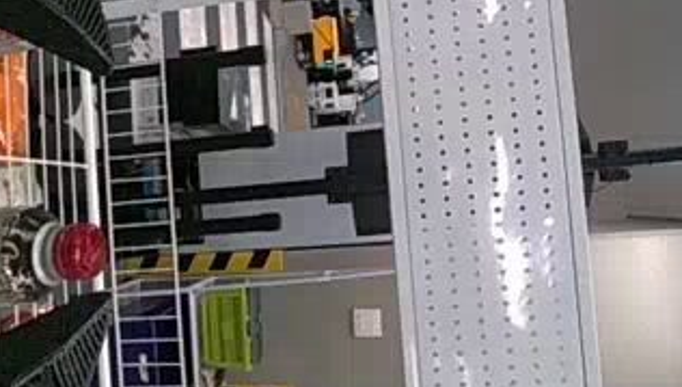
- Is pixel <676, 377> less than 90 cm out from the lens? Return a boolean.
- false
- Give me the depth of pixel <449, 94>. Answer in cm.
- 49.7 cm
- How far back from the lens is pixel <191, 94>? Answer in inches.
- 82.7 in
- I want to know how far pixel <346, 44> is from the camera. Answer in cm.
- 857.9 cm
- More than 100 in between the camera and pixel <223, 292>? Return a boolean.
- false
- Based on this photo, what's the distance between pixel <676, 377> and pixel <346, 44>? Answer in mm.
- 7514 mm
